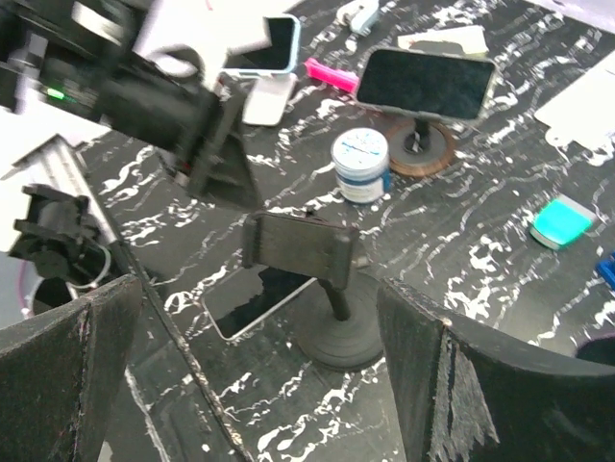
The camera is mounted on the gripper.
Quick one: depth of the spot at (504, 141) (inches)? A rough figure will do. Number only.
21
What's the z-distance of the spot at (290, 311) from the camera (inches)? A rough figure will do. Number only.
19
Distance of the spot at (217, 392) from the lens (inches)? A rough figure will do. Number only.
18
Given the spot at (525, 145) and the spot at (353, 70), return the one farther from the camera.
spot at (353, 70)
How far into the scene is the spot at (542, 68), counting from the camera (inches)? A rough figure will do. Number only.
23
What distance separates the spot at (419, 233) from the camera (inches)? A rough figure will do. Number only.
20
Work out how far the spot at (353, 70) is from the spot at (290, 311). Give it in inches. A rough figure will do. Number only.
16
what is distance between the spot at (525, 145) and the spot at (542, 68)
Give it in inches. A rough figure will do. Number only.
5
